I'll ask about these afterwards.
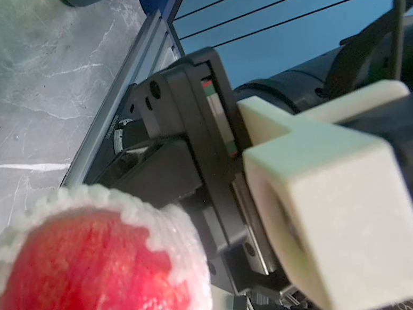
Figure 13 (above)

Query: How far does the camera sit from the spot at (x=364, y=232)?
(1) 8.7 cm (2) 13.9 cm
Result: 1
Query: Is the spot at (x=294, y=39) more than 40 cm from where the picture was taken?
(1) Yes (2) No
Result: 1
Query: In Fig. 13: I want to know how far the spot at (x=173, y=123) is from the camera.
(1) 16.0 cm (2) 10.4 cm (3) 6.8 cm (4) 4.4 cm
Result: 1
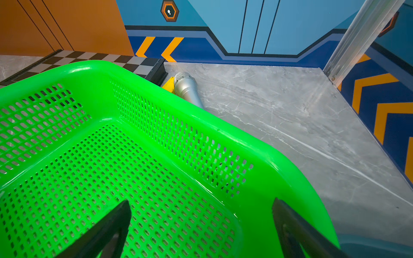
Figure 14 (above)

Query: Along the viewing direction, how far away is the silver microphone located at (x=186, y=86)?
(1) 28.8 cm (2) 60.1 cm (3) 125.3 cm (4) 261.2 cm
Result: 1
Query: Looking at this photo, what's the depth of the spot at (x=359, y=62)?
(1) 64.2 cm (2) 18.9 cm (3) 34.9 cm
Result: 3
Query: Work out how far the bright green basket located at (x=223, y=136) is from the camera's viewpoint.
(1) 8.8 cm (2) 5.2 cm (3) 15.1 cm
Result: 3
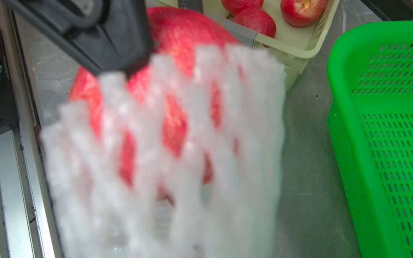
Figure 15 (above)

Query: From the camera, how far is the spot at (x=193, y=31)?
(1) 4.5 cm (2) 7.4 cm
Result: 2
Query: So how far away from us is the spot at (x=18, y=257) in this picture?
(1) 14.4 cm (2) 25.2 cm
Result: 2
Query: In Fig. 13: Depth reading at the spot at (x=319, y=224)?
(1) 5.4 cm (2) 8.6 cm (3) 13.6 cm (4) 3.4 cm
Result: 2
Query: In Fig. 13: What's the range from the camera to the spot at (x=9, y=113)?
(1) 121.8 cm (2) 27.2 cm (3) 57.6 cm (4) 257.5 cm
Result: 2
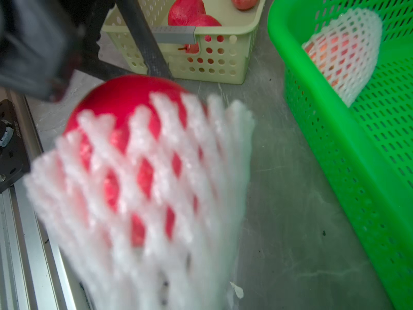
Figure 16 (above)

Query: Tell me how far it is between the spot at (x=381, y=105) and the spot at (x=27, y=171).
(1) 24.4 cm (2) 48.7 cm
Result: 2
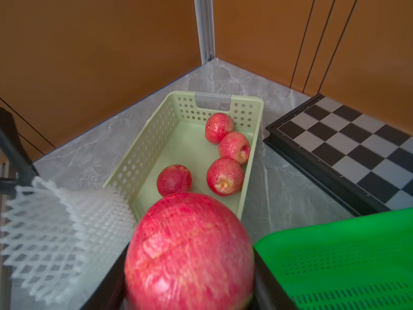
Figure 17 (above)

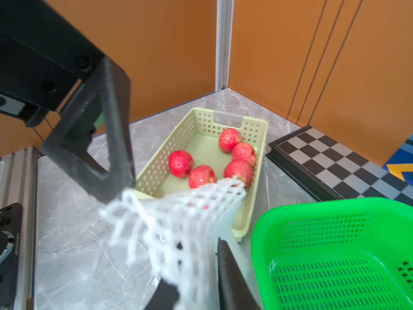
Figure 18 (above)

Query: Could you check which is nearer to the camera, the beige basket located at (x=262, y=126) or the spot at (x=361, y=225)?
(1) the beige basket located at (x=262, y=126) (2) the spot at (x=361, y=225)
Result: 2
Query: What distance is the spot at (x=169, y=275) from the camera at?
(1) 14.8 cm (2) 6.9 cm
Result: 2
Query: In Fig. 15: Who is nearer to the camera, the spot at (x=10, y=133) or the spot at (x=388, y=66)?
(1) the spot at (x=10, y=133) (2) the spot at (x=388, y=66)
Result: 2
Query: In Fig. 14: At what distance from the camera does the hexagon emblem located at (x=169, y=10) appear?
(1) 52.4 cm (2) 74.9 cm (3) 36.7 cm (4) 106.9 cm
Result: 3
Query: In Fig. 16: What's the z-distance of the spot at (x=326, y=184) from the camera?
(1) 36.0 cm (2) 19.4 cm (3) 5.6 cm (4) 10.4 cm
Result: 2
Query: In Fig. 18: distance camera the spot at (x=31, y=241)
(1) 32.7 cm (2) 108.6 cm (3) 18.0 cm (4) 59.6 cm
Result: 1
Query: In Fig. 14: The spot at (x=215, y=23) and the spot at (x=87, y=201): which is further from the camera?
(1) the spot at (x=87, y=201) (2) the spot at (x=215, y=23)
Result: 2
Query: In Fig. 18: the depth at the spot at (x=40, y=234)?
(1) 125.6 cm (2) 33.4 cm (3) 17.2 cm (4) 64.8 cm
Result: 2
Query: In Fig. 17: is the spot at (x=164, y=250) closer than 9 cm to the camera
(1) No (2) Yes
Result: 2
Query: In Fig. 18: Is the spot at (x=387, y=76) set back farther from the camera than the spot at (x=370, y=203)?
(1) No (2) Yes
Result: 2
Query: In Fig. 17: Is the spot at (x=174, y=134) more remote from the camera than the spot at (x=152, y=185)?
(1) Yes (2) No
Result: 1
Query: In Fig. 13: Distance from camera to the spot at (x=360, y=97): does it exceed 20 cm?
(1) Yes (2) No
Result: 2
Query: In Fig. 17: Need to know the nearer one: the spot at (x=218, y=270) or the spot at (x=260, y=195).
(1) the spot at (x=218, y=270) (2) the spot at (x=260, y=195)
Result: 1
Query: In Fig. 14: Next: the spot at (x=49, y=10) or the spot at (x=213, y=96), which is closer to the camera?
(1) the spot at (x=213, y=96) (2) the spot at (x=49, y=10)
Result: 1
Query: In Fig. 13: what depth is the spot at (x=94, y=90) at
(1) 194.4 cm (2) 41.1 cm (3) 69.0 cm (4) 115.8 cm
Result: 2
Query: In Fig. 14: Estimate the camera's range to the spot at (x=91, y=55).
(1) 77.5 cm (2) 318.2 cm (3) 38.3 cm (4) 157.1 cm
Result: 3
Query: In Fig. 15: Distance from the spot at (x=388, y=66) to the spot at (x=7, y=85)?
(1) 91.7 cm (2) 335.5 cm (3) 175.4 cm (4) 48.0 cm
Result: 4
